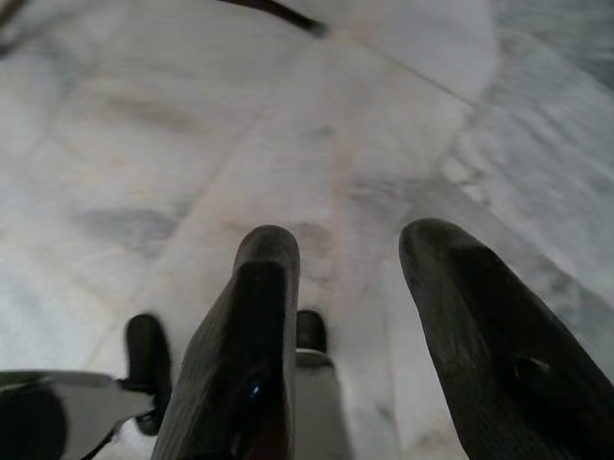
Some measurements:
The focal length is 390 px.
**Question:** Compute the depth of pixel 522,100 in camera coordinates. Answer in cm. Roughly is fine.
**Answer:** Close to 67 cm.

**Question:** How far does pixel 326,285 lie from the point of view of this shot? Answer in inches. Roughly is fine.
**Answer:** Roughly 26 in from the viewpoint.

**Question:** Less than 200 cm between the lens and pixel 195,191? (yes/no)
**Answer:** Yes

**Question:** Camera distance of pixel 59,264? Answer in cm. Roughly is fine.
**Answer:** Around 68 cm.

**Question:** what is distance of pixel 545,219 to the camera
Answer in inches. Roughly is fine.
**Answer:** Its depth is about 26 in.

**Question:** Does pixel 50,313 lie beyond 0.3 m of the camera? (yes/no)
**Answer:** Yes

